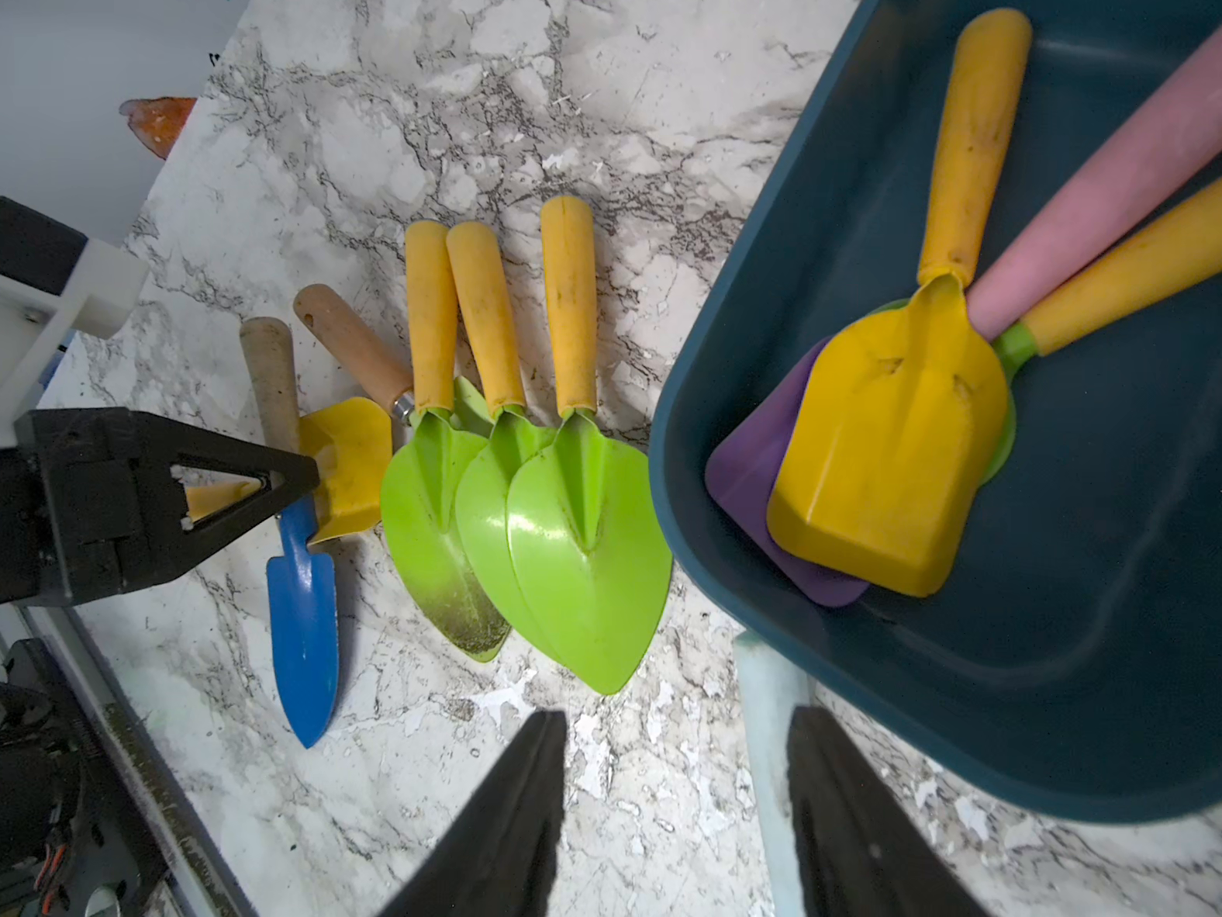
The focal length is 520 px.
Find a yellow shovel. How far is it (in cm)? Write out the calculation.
Position in the image: (905, 395)
Edge pixels: (847, 573), (1029, 50)
Size in the image = √((1029 − 847)² + (573 − 50)²) = 554 px
Actual size ≈ 18.7 cm
Depth = focal length × actual size ÷ size in the image = 520 × 18.7 ÷ 554 = 17.6 cm
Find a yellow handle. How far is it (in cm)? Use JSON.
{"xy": [993, 46], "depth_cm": 18.3}
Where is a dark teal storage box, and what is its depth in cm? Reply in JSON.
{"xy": [1117, 662], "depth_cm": 16.1}
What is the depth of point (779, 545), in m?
0.18
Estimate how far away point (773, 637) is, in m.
0.14
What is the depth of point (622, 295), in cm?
25.3
